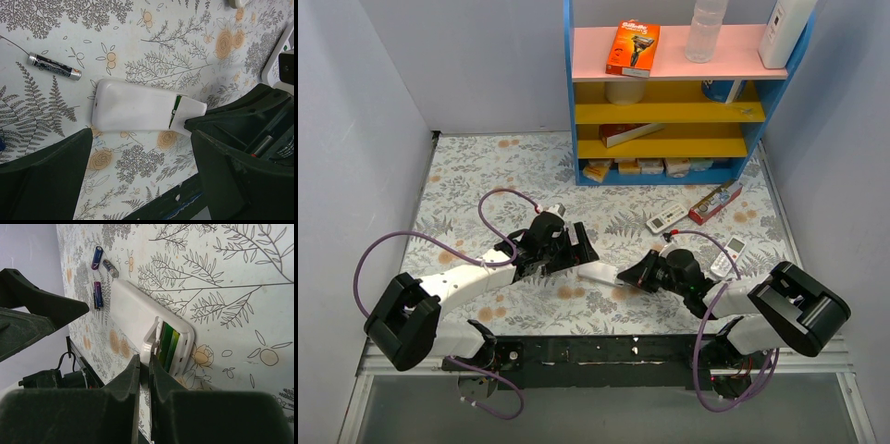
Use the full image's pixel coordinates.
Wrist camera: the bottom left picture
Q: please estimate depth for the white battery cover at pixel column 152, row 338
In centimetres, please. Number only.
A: 14.0
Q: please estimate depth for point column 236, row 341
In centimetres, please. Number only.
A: 11.2
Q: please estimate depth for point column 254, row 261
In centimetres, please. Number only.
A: 9.5
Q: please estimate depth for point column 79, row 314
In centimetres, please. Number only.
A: 24.0
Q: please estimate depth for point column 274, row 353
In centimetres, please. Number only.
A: 9.4
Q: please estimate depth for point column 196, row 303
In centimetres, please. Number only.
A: 13.5
